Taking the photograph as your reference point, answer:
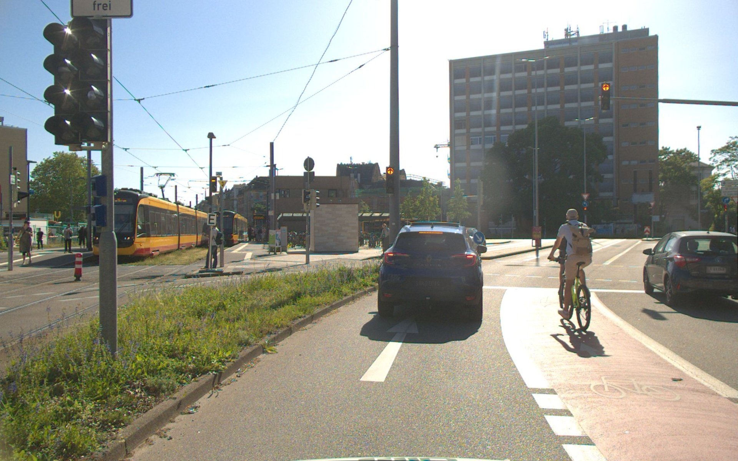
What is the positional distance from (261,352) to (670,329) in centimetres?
648

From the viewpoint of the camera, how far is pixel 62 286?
1752 centimetres

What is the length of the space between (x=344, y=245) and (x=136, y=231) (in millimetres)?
12451

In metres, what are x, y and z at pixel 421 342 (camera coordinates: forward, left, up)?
(8.38, -0.62, -1.49)

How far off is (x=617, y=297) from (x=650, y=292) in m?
1.71

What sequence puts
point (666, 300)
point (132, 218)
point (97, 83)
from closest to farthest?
point (97, 83)
point (666, 300)
point (132, 218)

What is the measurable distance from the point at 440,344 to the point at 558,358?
156cm

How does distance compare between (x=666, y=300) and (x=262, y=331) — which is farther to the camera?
(x=666, y=300)

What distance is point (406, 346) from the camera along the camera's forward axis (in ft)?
26.4

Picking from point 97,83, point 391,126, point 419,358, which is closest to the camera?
point 97,83

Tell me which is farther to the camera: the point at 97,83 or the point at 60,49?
the point at 97,83

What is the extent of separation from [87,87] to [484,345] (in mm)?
5532

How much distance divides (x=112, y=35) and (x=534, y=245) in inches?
1477

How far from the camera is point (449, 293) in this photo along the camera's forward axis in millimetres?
9997

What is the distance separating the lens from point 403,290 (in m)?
10.2

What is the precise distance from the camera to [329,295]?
39.9 feet

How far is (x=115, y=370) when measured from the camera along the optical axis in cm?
533

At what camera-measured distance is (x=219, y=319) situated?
337 inches

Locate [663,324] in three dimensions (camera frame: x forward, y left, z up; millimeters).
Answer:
(10187, -4732, -1536)

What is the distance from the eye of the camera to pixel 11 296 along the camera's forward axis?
1490 cm

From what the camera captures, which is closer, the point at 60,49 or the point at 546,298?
the point at 60,49

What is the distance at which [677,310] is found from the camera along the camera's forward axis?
1207 centimetres

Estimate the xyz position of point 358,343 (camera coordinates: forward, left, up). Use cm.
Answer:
(828, 23, -149)
